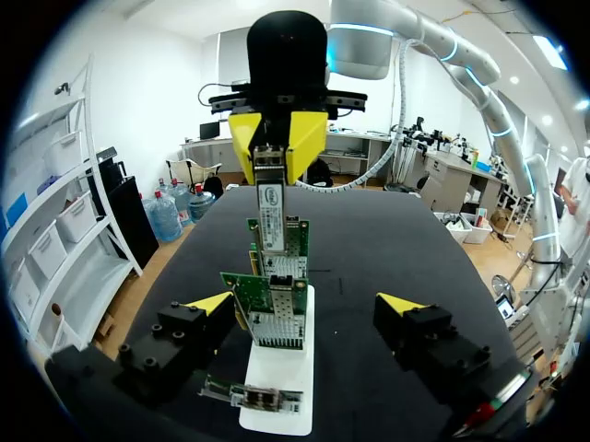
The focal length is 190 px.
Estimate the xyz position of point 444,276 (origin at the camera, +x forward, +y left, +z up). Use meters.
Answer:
(0.309, -0.287, -0.106)

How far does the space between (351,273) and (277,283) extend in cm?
23.9

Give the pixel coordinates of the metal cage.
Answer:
[282,302]

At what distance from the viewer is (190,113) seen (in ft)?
7.047

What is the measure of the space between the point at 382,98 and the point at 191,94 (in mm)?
2815

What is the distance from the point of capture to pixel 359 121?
2.435m

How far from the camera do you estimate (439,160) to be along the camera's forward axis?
1.488 meters

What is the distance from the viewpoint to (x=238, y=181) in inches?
106.84

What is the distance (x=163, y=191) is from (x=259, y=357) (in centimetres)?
198.8

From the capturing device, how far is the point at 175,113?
1.848 m

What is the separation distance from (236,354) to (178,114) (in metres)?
2.880

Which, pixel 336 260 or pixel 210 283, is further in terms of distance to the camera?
pixel 336 260

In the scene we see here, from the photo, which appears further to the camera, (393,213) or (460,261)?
(393,213)

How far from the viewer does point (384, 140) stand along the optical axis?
7.030 ft

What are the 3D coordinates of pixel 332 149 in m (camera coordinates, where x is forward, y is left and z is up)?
(2.606, -0.405, 1.079)

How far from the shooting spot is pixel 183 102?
6.346 ft

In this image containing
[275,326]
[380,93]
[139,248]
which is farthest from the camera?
[380,93]

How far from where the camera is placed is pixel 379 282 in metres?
0.313
